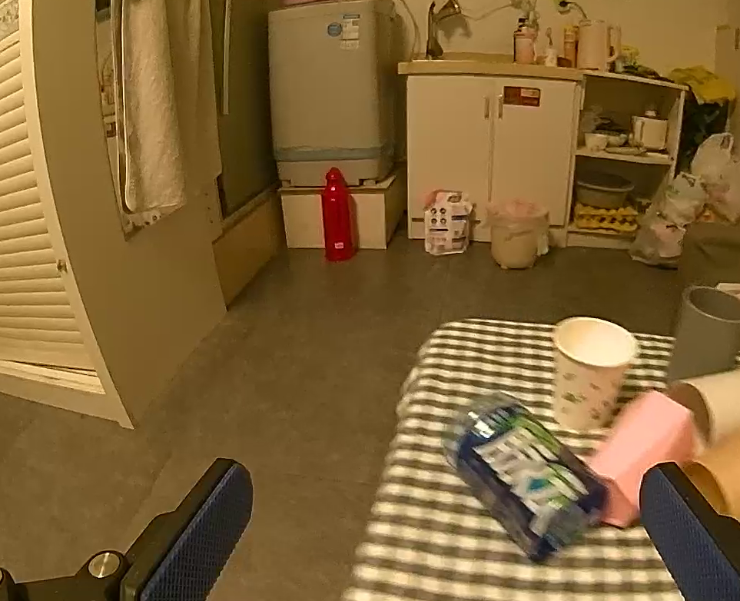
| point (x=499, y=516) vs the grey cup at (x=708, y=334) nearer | Point (x=499, y=516). |
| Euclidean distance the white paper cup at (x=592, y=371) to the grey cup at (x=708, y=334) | 12.9 centimetres. |
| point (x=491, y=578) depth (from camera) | 25.7 centimetres. |
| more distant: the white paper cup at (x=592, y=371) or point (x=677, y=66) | Point (x=677, y=66). |
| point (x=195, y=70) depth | 122.1 centimetres. |
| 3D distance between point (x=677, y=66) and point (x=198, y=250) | 226.4 centimetres. |
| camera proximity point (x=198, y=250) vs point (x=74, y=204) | Point (x=74, y=204). |
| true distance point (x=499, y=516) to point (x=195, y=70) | 139.4 centimetres. |
